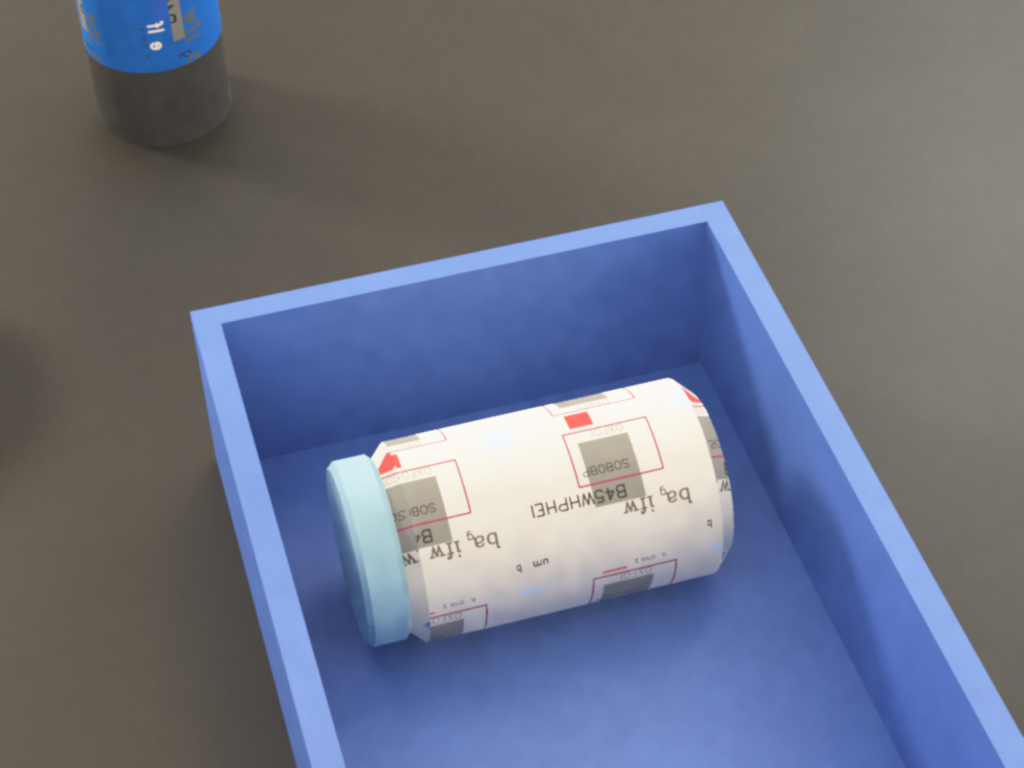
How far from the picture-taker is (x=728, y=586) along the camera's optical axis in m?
0.77

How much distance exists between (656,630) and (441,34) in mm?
369

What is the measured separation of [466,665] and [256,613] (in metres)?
0.08

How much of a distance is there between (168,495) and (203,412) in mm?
44

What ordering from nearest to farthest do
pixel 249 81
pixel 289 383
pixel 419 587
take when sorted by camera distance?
pixel 419 587, pixel 289 383, pixel 249 81

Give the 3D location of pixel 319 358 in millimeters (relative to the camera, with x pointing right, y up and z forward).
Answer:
(-70, 9, 788)

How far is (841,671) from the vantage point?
0.74 metres

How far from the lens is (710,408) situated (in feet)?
2.72

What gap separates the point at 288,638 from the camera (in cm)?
66.2

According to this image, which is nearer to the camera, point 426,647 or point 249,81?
point 426,647

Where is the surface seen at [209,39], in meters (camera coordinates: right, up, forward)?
(-0.131, 0.149, 0.937)

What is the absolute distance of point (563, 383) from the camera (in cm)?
83.3

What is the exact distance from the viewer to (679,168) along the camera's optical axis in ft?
3.07

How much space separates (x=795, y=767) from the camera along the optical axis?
710 millimetres

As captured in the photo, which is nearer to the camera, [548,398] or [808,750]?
[808,750]

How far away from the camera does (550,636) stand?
0.75 metres

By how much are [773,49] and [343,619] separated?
37.9 cm
